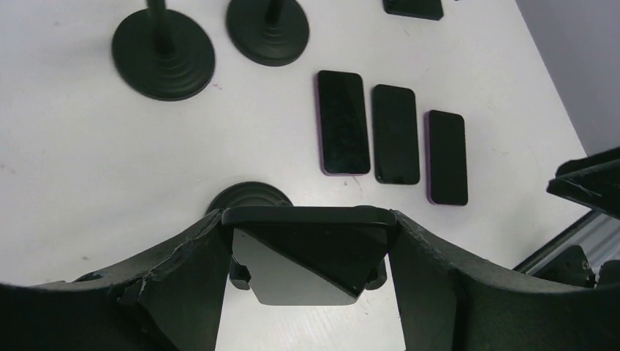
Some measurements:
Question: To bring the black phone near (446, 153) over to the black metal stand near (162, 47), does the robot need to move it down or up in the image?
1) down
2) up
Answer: 2) up

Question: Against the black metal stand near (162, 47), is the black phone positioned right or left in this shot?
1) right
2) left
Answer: 1) right

